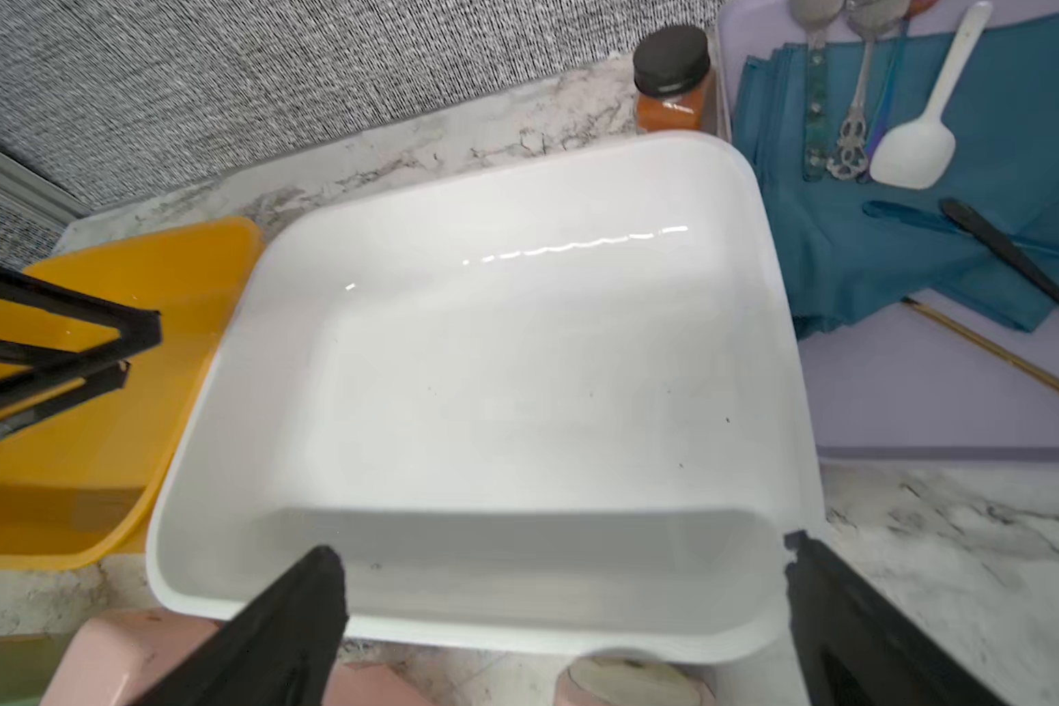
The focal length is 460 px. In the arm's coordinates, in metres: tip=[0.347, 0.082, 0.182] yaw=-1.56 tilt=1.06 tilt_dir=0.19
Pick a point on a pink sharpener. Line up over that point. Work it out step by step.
Pink sharpener: at (634, 698)
Where the gripper would land: (664, 607)
Error right in the image: about -0.004 m
Error up in the image: about -0.028 m
Image right, in the arm's axes = (cos(yaw), sin(yaw)) = (cos(-1.56), sin(-1.56)) = (0.011, -1.000)
Image up, in the arm's axes = (-sin(yaw), cos(yaw)) = (1.000, 0.011)
Move = error right * image right + error up * image up = -0.004 * (0.011, -1.000) + (-0.028) * (1.000, 0.011) = (-0.028, 0.004) m
Goal = tip + move = (0.347, 0.082) + (-0.028, 0.004) = (0.319, 0.086) m
Distance to move = sqrt((-0.028)^2 + 0.004^2) = 0.028 m
Lined up before the move (within 0.02 m)? 0.028 >= 0.02, so no
